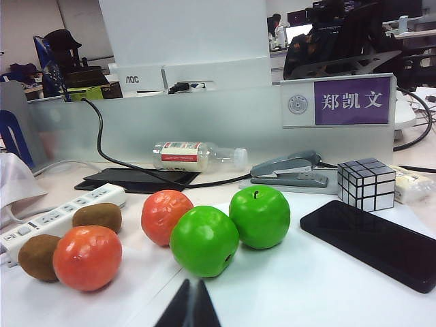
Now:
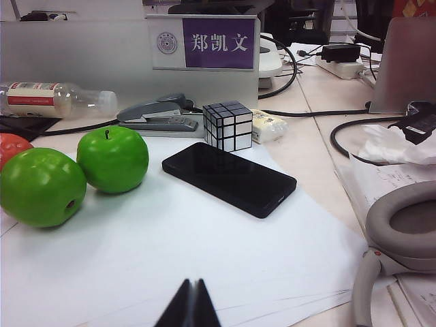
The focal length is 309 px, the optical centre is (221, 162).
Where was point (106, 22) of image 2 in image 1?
[243, 90]
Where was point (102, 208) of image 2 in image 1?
[250, 262]
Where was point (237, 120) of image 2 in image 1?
[378, 180]
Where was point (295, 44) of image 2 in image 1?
[421, 89]
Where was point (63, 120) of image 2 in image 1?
[202, 174]
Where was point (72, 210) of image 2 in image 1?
[227, 263]
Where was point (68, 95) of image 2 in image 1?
[208, 152]
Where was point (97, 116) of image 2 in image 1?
[230, 170]
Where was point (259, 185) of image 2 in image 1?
[414, 253]
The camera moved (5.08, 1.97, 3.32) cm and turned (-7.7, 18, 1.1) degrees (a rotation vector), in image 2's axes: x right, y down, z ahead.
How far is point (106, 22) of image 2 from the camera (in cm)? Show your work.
Same point in image 1: (243, 90)
Lens distortion: small
With the camera's turn undone = (243, 90) rotated by (7.7, -18, -1.1) degrees = (141, 42)
Shift in x = 141 - 106 = 35 px
Pixels from centre = 141 - 221 = -80 px
Depth = (focal length * move right - pixels from centre * move ahead) / shift = (309 * 5.08 - (-80) * 3.32) / 35 = (1569.72 - (-265.6)) / 35 = 1835.32 / 35 = 52.4 cm
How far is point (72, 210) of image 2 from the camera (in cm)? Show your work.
Same point in image 1: (227, 263)
Lens distortion: small
With the camera's turn undone = (227, 263) rotated by (7.7, -18, -1.1) degrees = (130, 223)
Shift in x = 130 - 72 = 58 px
Pixels from centre = 130 - 221 = -91 px
Depth = (focal length * move right - pixels from centre * move ahead) / shift = (309 * 5.08 - (-91) * 3.32) / 58 = (1569.72 - (-302.12)) / 58 = 1871.84 / 58 = 32.3 cm
